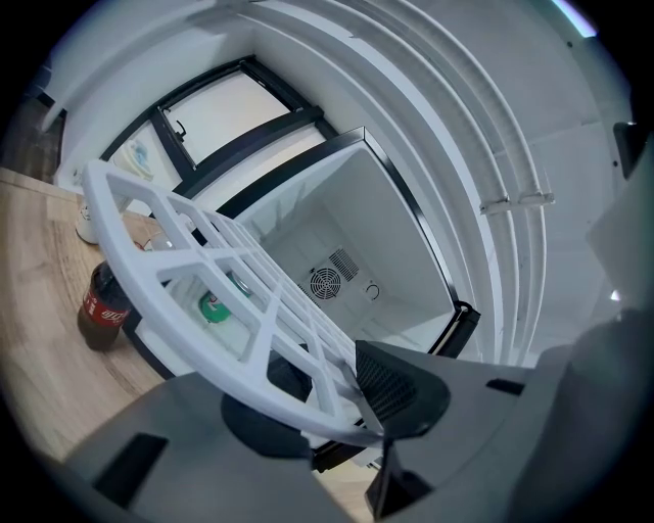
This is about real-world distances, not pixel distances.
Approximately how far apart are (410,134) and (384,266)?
893 millimetres

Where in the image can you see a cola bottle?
(102, 306)

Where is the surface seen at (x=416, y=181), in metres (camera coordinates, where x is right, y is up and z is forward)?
(0.462, 0.442, 0.701)

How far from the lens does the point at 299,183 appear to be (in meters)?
0.172

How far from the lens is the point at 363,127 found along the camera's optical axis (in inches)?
7.20

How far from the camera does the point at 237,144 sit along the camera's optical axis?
0.635m

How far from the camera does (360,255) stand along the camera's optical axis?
0.419 m

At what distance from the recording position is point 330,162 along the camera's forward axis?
0.579 ft

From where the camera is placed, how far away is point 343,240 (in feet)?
1.321

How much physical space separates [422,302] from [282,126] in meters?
1.092

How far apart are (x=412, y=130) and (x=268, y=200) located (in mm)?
1036

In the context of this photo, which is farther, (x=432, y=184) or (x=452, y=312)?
(x=432, y=184)

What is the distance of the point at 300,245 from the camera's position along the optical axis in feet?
1.220

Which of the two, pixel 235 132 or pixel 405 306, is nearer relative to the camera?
pixel 405 306

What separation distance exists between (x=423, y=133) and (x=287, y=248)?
3.243ft

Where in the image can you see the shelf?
(195, 296)

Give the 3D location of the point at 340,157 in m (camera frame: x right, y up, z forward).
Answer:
(0.015, 0.143, 0.182)

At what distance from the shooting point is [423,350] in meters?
0.251
